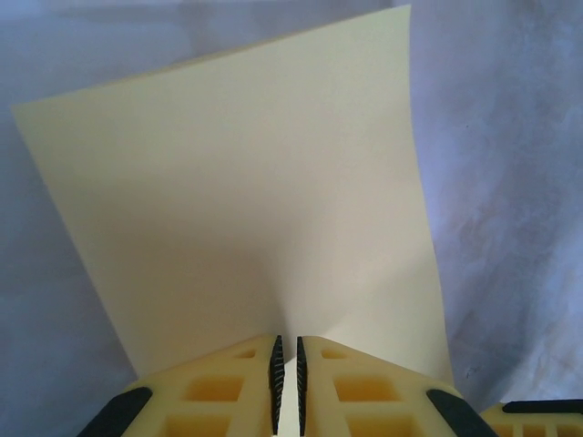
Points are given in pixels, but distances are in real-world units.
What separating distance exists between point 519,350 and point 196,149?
7.51 inches

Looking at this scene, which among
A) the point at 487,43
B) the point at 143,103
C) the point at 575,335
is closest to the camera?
the point at 143,103

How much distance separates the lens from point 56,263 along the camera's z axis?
0.064 metres

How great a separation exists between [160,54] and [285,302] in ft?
0.209

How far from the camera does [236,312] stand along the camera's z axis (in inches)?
3.39

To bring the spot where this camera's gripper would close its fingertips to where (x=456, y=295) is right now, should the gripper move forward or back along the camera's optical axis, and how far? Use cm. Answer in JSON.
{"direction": "forward", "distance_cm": 4.5}

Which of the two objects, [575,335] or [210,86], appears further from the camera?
[575,335]

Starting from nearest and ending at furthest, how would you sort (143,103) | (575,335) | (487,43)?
1. (143,103)
2. (487,43)
3. (575,335)

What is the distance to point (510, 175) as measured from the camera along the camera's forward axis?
0.146 metres

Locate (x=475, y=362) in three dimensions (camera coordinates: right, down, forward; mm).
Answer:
(84, 62, 157)

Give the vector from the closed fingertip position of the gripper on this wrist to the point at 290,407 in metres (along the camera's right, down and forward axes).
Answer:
(0.001, 0.019, 0.008)

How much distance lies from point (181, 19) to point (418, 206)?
8.7 centimetres

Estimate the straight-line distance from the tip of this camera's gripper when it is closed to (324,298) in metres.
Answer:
0.018

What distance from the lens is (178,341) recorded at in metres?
0.079

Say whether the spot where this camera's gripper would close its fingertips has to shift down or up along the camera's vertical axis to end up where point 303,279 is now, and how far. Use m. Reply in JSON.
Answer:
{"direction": "up", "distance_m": 0.019}

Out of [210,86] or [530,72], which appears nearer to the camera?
[210,86]

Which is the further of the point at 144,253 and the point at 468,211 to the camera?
the point at 468,211

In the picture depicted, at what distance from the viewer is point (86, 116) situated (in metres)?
0.063

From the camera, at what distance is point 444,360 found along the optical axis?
0.141 meters

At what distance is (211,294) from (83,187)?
0.035m

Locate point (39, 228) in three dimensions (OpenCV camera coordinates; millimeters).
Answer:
(-43, 1, 62)

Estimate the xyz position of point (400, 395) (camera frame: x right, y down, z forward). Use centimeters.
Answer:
(2.0, 3.1, 6.3)

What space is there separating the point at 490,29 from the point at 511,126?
0.038m

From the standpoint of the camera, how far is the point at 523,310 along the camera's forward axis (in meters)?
0.175

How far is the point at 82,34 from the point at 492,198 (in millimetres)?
144

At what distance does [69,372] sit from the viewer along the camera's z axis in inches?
2.69

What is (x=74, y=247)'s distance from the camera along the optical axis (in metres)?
0.065
